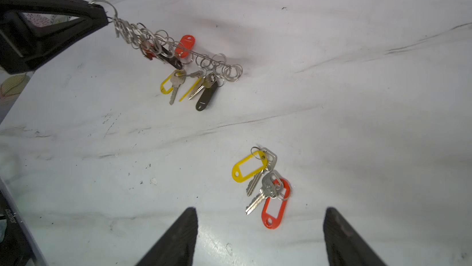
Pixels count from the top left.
What's the horizontal offset of the orange-red tag at (273, 207) from the tool tip in this view (cm)? Spell it out.

two centimetres to the right

Lateral offset, tool tip to the yellow tag at (249, 166) (cm)? Spell it out.

one centimetre to the left

Please estimate how far the orange-red tag at (273, 207) lies ahead of the gripper tips along its pointing axis. (in cm) Spell it out.

eight centimetres

